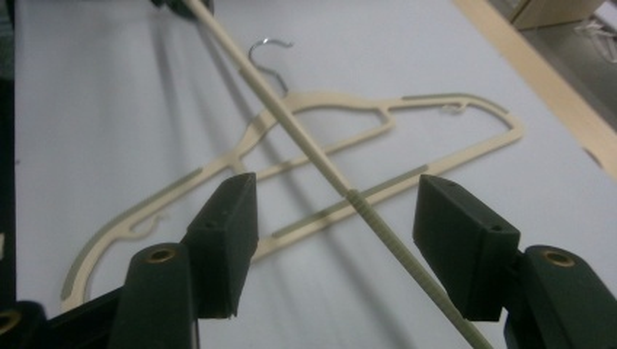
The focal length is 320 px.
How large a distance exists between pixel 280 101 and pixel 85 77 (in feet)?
0.57

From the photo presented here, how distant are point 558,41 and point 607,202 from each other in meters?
1.80

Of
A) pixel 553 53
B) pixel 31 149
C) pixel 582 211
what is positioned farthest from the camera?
pixel 553 53

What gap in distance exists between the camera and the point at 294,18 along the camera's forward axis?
36.2 centimetres

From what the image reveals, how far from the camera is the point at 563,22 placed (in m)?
1.69

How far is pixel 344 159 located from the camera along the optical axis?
278 mm

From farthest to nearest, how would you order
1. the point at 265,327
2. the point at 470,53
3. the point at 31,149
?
the point at 470,53
the point at 31,149
the point at 265,327

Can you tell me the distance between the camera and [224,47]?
0.32 m

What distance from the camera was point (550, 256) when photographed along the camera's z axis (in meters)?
0.07

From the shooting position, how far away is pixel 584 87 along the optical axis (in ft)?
4.75

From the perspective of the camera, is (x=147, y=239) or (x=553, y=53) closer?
(x=147, y=239)

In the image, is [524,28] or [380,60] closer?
[380,60]

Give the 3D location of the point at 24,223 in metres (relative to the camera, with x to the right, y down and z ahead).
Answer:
(-0.195, 0.033, 0.215)

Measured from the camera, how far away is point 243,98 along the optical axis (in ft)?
0.97

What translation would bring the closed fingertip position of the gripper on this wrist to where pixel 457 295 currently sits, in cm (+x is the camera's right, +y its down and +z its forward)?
(2.8, 2.4, -3.4)

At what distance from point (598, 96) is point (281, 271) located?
185.4cm

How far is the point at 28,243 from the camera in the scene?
0.21 metres

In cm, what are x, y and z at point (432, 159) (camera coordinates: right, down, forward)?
(11.6, -1.4, 29.3)

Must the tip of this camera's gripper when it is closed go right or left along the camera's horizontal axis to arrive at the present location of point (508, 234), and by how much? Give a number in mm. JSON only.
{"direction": "right", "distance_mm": 35}

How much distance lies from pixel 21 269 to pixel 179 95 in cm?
17.1

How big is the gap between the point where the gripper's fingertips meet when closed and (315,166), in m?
0.15

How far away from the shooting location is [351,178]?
270mm

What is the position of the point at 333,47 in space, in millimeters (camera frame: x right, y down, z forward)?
(29, -140, 348)

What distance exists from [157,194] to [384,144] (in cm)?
19.6

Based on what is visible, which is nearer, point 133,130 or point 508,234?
point 508,234

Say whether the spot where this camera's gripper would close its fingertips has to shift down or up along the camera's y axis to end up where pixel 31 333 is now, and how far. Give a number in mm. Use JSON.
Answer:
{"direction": "down", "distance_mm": 21}

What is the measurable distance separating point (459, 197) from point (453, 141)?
247mm
